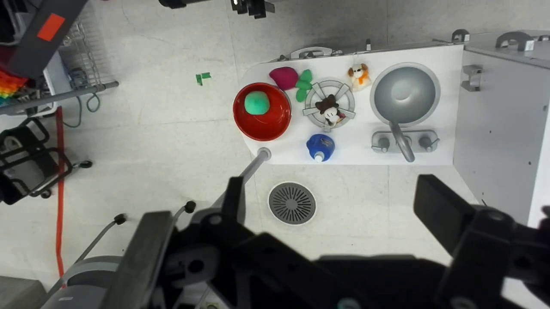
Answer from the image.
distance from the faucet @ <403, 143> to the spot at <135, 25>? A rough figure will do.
Approximately 4 feet
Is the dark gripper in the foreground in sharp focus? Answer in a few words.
No, it looks blurry.
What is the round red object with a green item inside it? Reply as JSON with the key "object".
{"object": "bowl"}
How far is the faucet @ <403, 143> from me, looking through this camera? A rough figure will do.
Approximately 2 feet
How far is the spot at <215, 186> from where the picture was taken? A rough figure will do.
Approximately 5 feet
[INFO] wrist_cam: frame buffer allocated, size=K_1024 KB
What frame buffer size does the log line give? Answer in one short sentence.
The frame buffer size is K_1024 KB.
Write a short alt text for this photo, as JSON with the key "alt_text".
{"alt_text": "Overhead view of a toy kitchen counter with a sink, a burner, a red bowl and small toys, with dark gripper parts in the foreground"}
